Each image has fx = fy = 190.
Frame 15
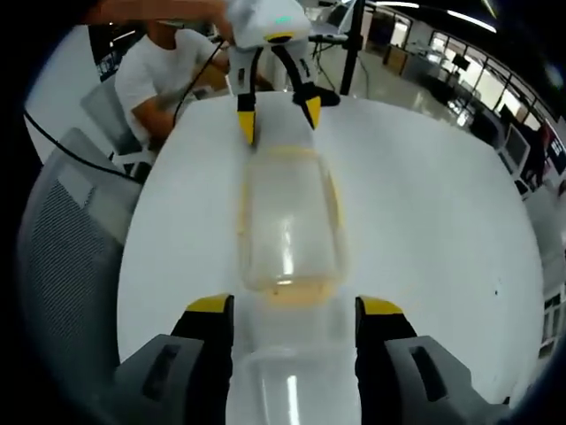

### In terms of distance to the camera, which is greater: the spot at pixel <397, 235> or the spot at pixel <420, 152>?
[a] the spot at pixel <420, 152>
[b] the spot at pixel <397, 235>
a

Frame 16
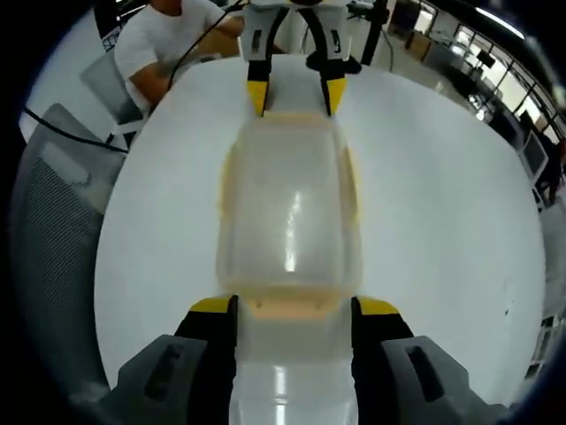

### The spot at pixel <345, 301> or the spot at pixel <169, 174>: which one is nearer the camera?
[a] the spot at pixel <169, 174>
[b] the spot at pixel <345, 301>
b

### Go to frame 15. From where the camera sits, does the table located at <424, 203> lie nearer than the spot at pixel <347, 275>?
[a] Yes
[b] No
b

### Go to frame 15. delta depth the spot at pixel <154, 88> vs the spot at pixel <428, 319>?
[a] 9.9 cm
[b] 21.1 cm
b

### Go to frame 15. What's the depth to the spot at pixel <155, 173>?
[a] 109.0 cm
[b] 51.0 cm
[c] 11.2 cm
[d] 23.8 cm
d

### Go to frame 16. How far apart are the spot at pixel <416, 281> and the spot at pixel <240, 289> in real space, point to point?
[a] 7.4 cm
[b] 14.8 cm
b

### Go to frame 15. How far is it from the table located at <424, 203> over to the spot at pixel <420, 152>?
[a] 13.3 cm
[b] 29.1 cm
a

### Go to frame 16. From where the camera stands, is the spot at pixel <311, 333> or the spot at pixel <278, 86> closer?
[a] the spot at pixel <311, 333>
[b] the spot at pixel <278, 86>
a

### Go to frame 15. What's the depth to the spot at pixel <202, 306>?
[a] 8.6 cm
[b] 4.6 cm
a

